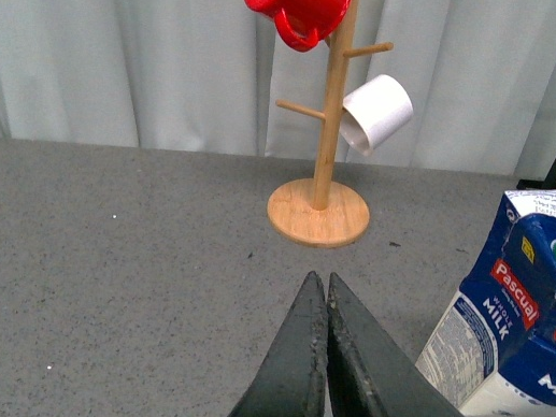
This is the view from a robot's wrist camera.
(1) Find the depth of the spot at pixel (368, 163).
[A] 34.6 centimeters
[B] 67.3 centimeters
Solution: B
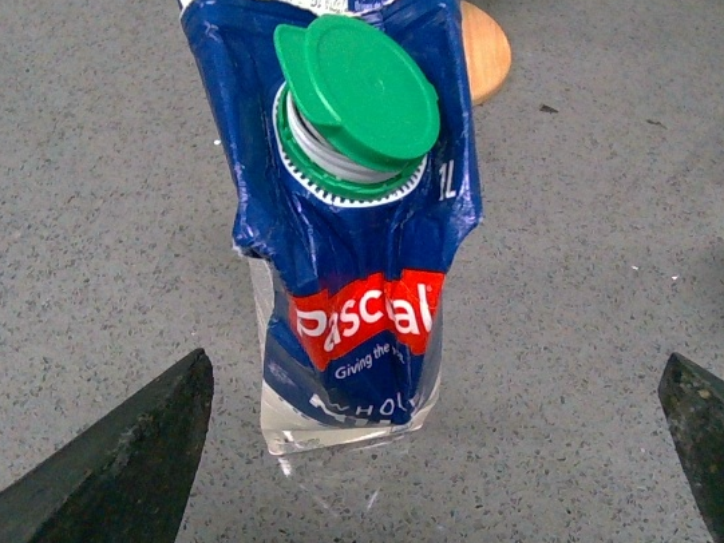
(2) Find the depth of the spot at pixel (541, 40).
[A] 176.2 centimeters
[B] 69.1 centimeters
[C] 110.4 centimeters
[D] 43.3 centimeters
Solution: D
